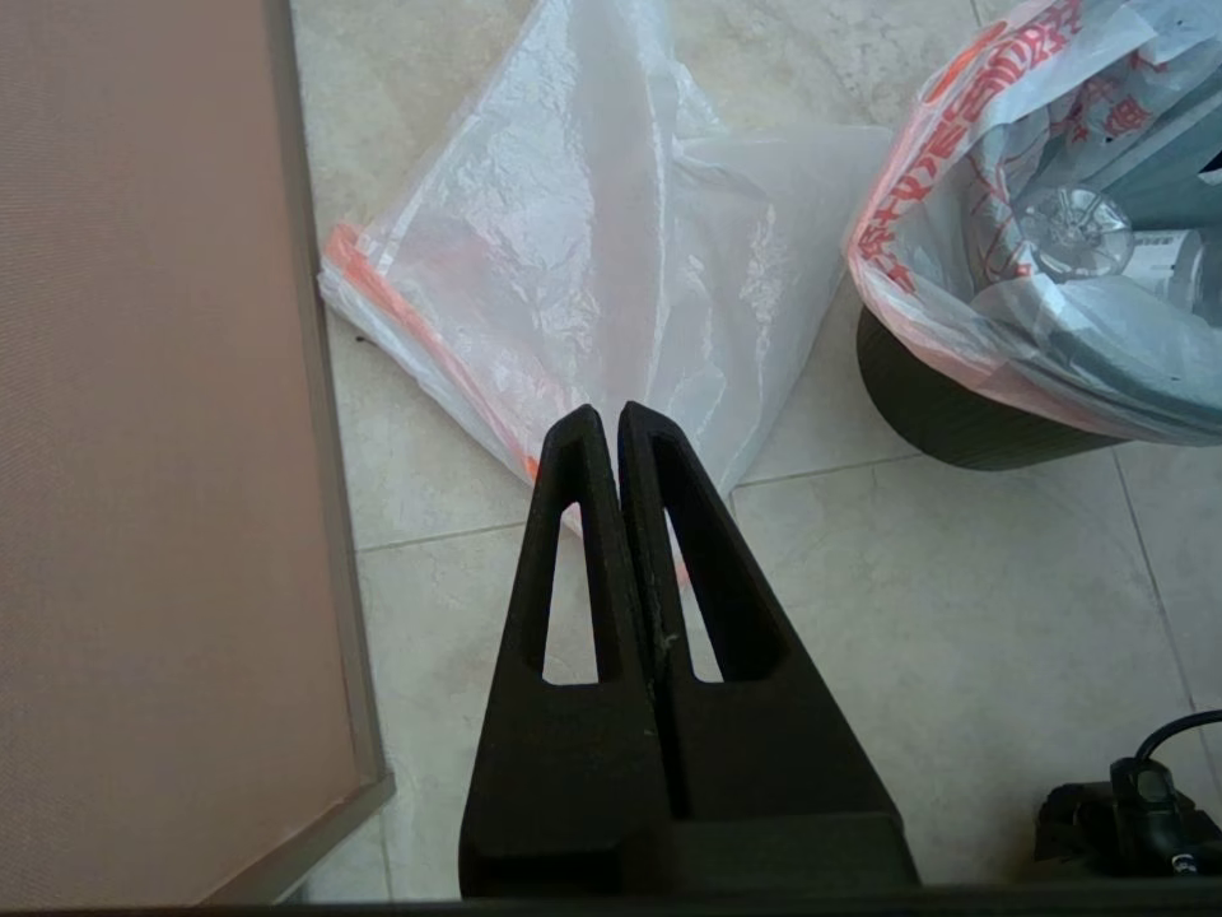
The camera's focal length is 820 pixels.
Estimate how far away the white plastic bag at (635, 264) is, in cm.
66.1
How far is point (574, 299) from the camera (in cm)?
65.8
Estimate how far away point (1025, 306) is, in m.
0.38
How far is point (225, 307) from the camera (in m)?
0.51
